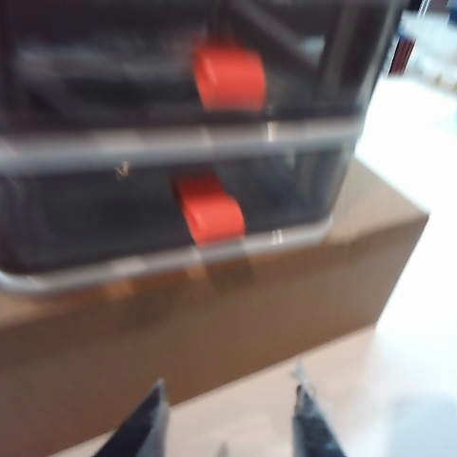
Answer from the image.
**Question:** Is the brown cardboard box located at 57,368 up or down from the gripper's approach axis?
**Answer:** down

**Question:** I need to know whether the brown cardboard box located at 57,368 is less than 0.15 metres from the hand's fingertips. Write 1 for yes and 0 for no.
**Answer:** 1

